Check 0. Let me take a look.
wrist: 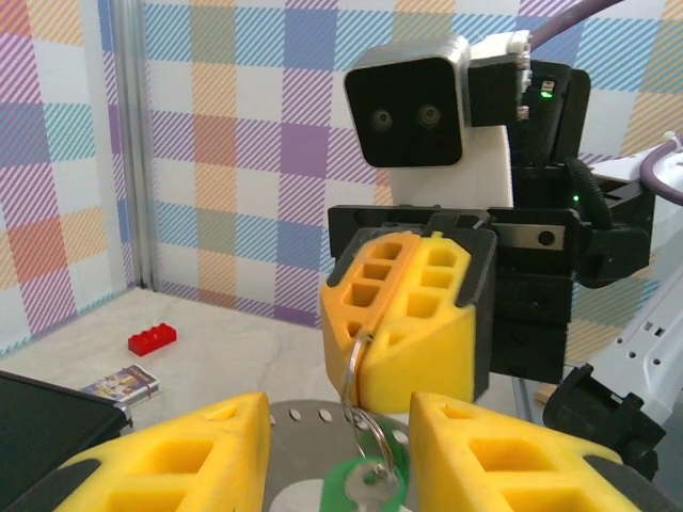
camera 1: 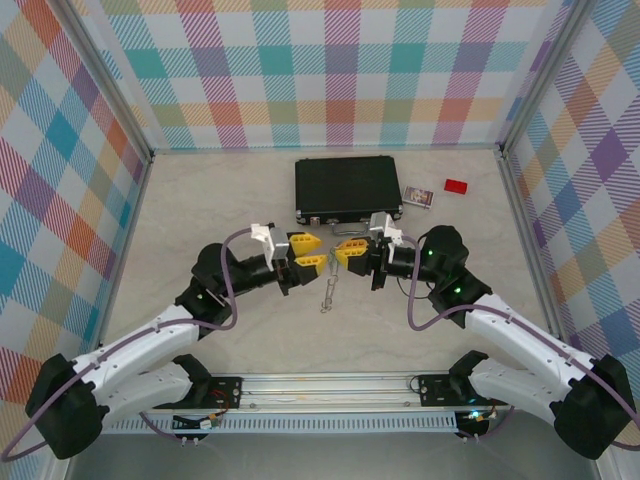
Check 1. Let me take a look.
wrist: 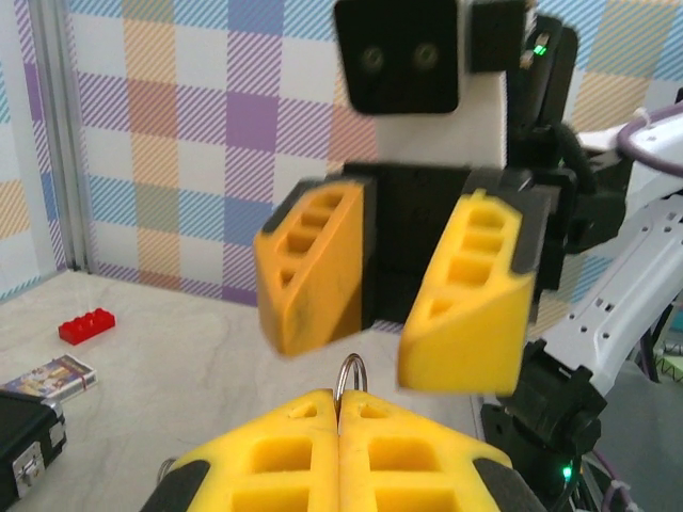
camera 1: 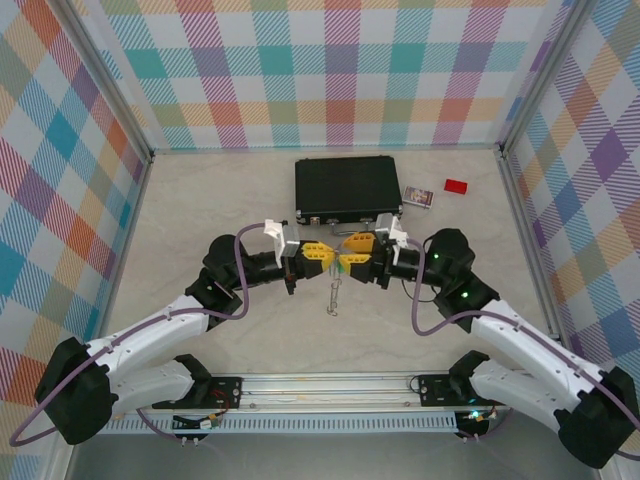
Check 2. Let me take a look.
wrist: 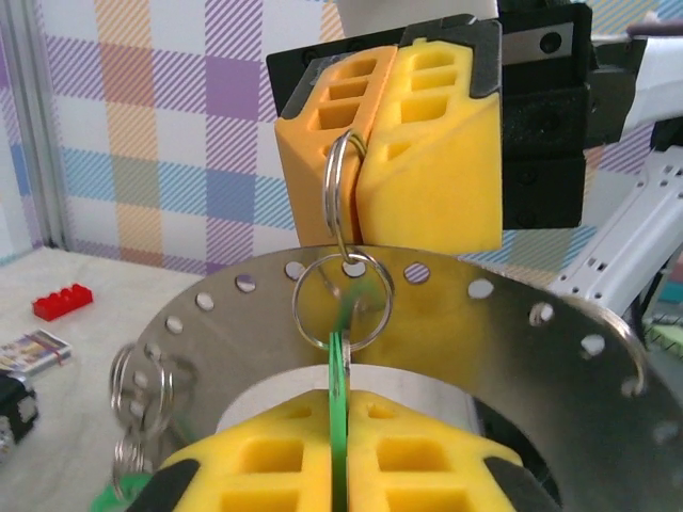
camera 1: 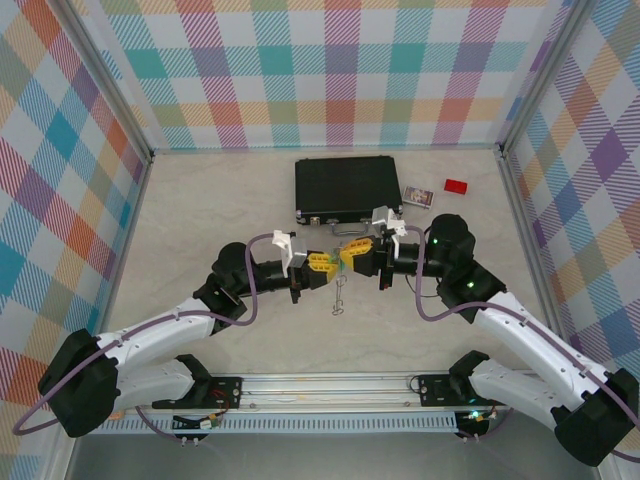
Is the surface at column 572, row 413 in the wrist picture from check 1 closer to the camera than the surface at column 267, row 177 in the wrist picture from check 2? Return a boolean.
True

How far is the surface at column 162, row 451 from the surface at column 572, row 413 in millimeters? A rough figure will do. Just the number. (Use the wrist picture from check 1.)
397

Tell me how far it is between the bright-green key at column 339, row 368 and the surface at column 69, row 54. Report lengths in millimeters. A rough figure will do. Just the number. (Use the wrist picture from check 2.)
814

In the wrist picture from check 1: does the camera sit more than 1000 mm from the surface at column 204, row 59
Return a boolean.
False

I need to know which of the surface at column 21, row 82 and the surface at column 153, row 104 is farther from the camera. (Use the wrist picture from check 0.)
surface at column 153, row 104

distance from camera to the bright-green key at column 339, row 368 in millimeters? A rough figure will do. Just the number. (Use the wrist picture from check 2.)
74

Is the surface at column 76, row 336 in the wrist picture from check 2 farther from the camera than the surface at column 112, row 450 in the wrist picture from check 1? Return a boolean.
True

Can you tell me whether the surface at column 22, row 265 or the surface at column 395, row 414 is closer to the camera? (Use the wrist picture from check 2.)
surface at column 395, row 414

